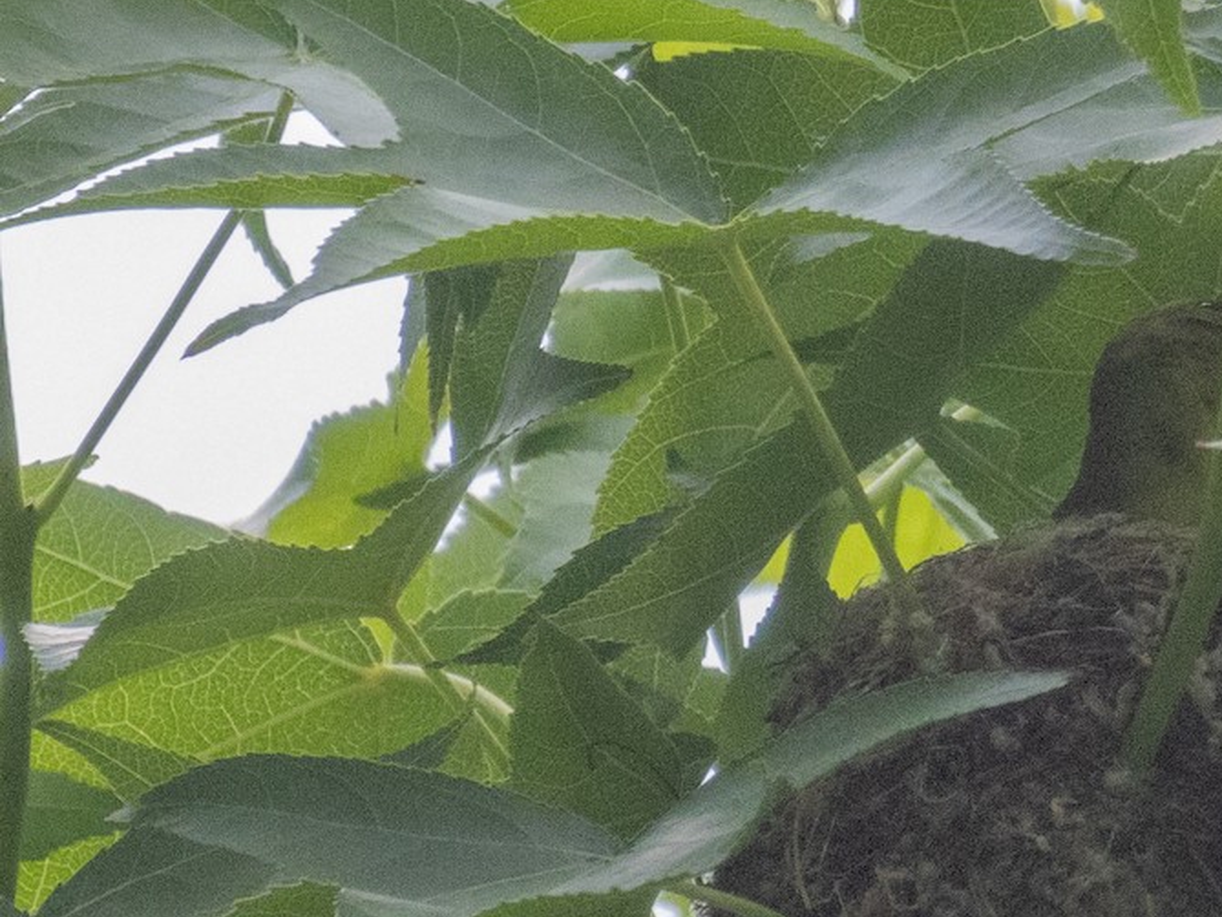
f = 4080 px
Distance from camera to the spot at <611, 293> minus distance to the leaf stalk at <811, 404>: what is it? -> 23.2 centimetres.
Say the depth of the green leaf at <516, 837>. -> 55.8 centimetres.
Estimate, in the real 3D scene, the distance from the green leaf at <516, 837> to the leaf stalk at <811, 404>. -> 7.7 centimetres.
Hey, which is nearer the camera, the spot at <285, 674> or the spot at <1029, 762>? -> The spot at <1029, 762>.
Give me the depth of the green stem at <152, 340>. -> 61.9 centimetres.
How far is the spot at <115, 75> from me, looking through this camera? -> 56.4 centimetres.
